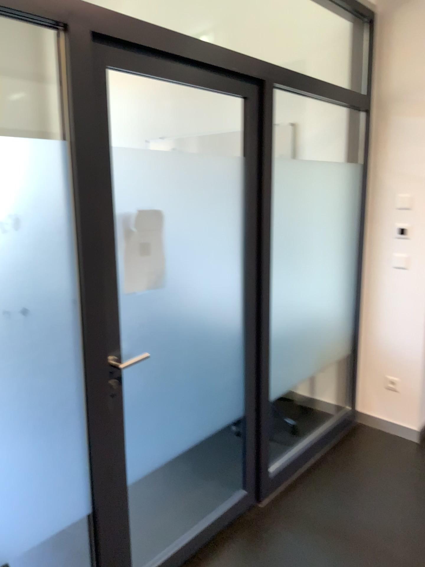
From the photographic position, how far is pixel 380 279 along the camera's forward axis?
303 cm

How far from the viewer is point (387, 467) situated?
275cm

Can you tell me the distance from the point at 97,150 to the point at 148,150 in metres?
0.29

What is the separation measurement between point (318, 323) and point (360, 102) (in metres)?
1.32

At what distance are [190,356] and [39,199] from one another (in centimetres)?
91

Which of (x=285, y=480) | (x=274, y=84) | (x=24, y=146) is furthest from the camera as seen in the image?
(x=285, y=480)

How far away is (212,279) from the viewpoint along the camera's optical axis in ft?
6.58

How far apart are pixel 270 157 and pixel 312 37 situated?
146 cm

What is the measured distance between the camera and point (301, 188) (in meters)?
2.77

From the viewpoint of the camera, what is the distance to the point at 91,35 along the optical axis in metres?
1.42

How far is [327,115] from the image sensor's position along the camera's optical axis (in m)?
3.13

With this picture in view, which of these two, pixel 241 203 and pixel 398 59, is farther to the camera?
pixel 398 59

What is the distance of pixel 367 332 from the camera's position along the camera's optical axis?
315 cm

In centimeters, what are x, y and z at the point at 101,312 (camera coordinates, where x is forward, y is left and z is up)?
(153, 35, -11)

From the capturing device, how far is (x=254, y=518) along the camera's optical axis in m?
2.34

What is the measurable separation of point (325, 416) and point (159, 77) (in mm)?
2417

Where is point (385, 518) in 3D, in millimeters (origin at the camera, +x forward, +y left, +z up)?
(2320, -848, -1177)

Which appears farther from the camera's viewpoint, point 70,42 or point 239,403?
point 239,403

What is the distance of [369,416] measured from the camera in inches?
128

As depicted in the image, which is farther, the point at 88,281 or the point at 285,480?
the point at 285,480

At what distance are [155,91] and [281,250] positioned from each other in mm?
2341

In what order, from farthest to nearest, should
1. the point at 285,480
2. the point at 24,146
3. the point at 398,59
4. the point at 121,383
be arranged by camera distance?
the point at 398,59, the point at 285,480, the point at 121,383, the point at 24,146

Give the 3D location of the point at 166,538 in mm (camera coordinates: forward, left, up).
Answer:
(2172, 208, -1193)
